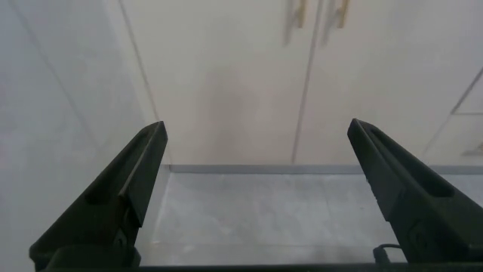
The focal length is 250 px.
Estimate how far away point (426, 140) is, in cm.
72.7
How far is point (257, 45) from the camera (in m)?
0.531
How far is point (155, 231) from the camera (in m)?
0.749
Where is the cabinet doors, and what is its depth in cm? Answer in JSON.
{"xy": [226, 75], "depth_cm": 58.0}
